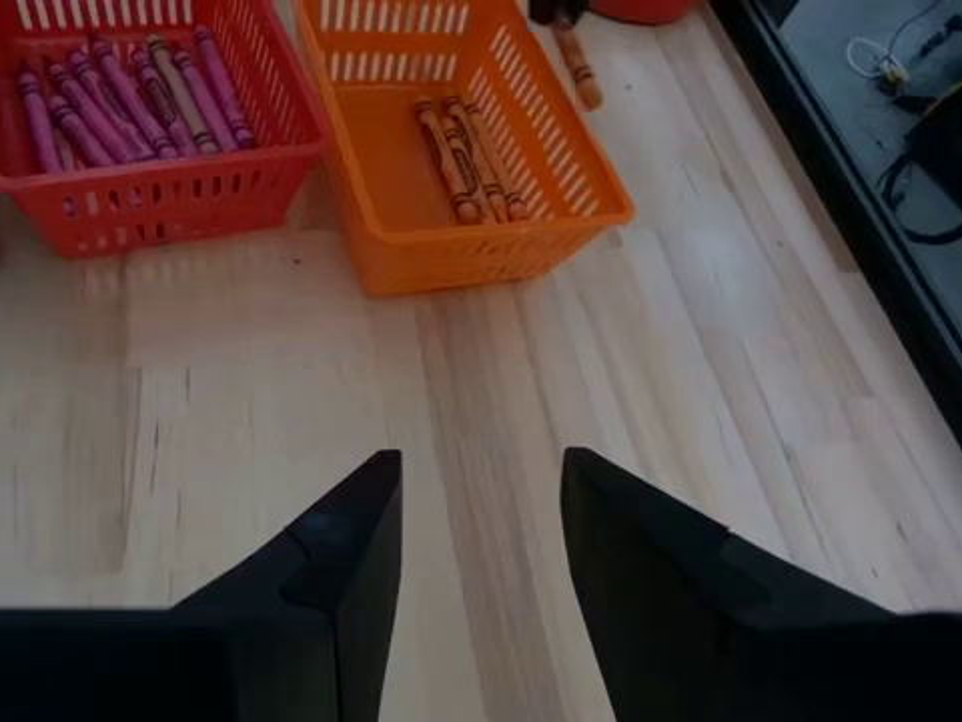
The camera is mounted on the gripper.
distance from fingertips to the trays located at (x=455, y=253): 15 cm.
